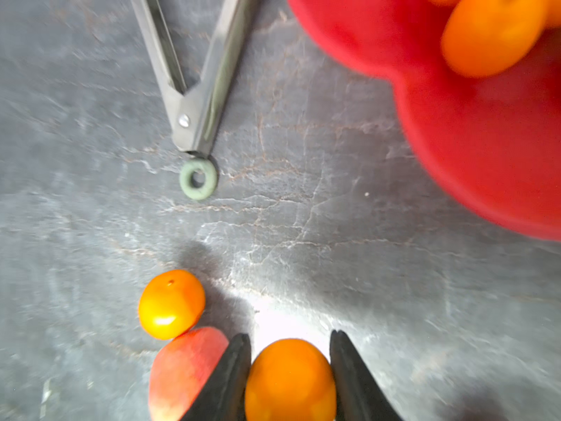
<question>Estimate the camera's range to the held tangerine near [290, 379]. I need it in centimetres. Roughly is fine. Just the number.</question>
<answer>7</answer>
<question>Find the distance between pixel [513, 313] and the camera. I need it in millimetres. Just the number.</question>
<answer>112</answer>
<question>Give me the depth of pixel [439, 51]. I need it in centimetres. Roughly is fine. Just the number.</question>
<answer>11</answer>
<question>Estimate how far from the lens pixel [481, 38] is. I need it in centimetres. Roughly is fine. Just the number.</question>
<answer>9</answer>
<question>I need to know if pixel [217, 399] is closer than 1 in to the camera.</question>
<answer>no</answer>
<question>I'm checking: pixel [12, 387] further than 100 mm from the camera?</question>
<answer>yes</answer>
